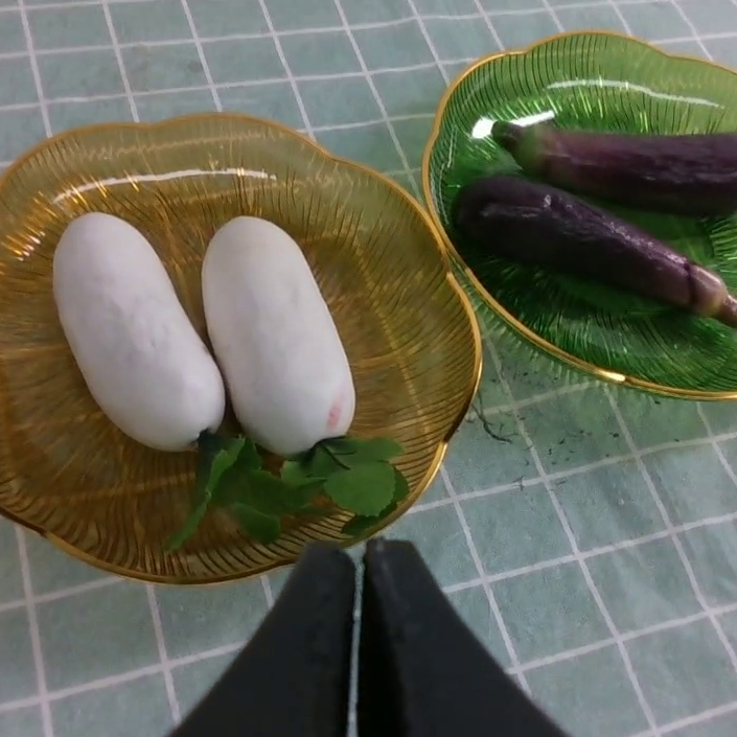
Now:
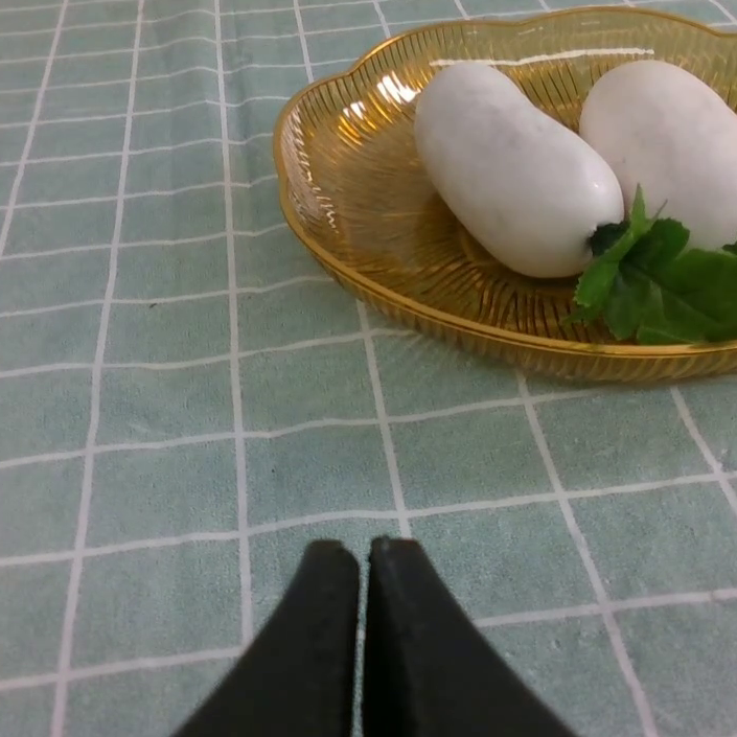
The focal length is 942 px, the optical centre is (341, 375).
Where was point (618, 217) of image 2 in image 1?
[216, 424]
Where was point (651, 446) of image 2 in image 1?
[235, 609]
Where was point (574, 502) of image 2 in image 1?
[174, 671]
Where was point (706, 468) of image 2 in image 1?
hidden
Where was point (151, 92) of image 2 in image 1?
out of view
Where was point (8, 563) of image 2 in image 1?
out of view
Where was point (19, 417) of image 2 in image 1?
out of view
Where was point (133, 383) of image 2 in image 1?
out of view
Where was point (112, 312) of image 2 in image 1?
out of view
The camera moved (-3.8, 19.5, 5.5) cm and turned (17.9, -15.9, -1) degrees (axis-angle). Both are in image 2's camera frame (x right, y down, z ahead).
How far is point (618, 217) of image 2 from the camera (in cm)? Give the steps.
Same point in image 1: (216, 424)
Lens distortion: small
Without the rotation = (216, 424) rotated by (-17.9, 15.9, 1) degrees = (478, 737)
Parallax in y = 737 − 217 = 520 px
Pixels from centre = 737 − 375 = 362 px
Depth = (focal length × move down − pixels from centre × move ahead) / parallax = (942 × 19.5 − 362 × 5.5) / 520 = (18369 − 1991) / 520 = 16378 / 520 = 31.5 cm
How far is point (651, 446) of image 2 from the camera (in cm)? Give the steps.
Same point in image 1: (235, 609)
Lens distortion: small
Without the rotation = (235, 609) rotated by (-17.9, 15.9, 1) degrees = (497, 965)
Parallax in y = 965 − 446 = 519 px
Pixels from centre = 965 − 375 = 590 px
Depth = (focal length × move down − pixels from centre × move ahead) / parallax = (942 × 19.5 − 590 × 5.5) / 519 = (18369 − 3245) / 519 = 15124 / 519 = 29.1 cm
